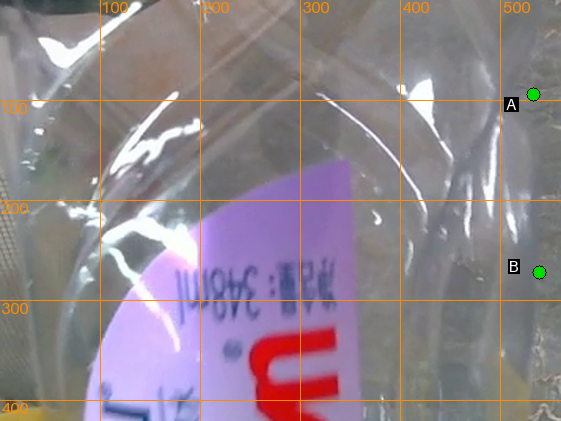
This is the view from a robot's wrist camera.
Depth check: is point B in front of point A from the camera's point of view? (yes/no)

Yes

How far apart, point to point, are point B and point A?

Approximately 12.7 centimeters

